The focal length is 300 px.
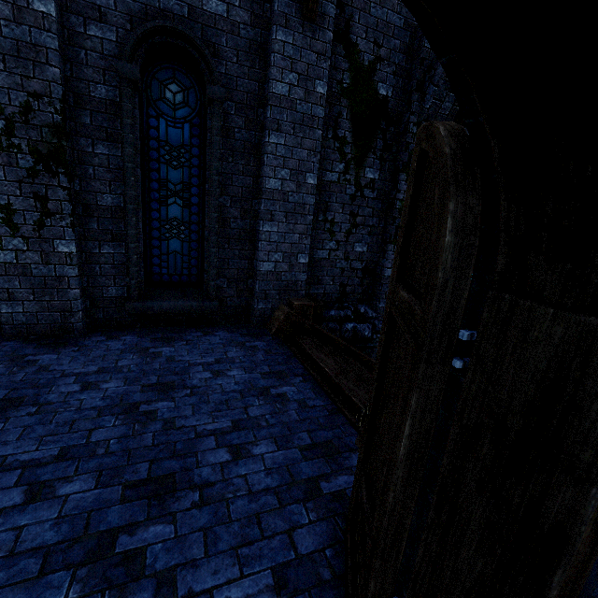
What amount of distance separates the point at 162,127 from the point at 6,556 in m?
5.59

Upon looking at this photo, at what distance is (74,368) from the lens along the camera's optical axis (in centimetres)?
391

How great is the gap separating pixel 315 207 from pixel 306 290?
1713mm

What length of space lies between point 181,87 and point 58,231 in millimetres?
3080

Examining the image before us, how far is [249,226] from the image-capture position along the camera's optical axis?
5.66 meters

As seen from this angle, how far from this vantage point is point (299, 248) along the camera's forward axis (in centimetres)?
584

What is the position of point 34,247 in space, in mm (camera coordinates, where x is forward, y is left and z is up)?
(4316, 3824, 749)

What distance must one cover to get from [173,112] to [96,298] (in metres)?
3.41

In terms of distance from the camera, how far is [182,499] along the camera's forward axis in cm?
231

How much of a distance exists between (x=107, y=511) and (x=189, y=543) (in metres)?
0.67

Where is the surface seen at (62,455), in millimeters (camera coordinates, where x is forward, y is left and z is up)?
(2586, 2049, -1354)

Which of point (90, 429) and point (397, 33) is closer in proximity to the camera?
point (90, 429)

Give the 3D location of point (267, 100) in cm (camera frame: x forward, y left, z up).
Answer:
(499, 52, 331)

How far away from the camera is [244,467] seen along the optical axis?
2656 millimetres

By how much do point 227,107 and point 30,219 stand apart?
3403 millimetres

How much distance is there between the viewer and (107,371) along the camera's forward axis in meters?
3.93

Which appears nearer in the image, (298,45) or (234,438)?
(234,438)

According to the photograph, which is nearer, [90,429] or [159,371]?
[90,429]

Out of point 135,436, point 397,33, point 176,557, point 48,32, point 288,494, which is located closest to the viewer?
point 176,557

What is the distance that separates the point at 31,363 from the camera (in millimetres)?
3939

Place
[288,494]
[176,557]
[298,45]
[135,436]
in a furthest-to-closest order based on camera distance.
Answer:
[298,45] → [135,436] → [288,494] → [176,557]

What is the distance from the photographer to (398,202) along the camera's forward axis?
252 inches

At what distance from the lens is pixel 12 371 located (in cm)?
371
